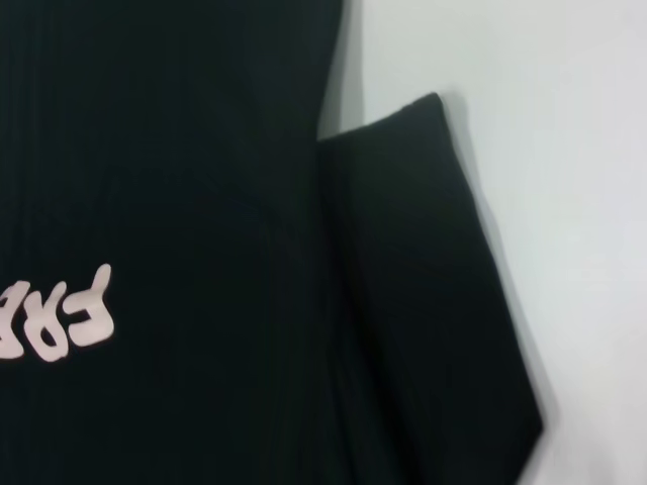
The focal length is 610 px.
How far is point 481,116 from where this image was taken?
0.821 ft

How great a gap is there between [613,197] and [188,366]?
8.17 inches

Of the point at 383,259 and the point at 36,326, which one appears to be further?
the point at 36,326

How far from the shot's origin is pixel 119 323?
340 millimetres

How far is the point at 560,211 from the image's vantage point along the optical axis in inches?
8.83

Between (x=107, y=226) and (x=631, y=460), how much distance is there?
0.962ft

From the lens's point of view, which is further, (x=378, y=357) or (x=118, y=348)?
(x=118, y=348)

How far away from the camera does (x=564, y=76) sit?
9.26 inches

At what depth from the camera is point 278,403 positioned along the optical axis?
0.274 metres

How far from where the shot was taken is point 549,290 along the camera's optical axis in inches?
8.68

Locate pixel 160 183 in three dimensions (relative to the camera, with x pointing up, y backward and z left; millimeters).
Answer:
(34, -348, 96)

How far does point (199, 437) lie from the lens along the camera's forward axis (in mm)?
295

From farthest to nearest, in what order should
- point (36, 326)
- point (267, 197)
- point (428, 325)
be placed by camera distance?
point (36, 326) > point (267, 197) > point (428, 325)

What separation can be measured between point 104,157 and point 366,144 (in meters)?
0.188

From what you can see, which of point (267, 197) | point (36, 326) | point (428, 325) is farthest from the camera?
point (36, 326)

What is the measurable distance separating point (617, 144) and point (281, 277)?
0.493 feet

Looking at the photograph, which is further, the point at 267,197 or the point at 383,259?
the point at 267,197

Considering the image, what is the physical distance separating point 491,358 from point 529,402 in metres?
0.020

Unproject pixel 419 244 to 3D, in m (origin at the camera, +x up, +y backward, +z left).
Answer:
(0.000, -0.251, -0.037)

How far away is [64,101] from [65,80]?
0.017 metres

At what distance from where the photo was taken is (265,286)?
29.1cm

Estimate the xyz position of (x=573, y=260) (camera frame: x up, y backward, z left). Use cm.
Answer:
(-0.6, -21.8, -8.6)

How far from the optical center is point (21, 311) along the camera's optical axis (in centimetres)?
38.1
